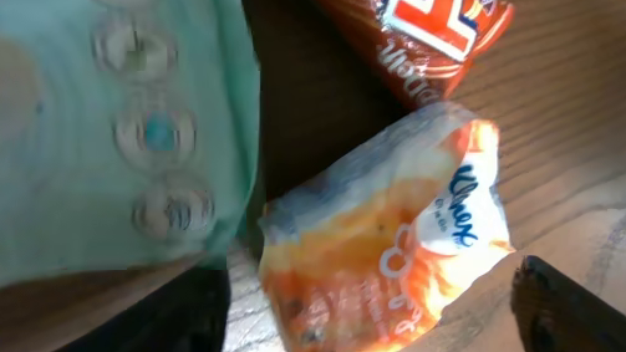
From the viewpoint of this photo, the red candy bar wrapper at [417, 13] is 105 mm away.
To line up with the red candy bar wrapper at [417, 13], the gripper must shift right.
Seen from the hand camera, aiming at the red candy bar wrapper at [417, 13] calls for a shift up.
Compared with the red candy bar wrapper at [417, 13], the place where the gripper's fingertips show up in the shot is lower.
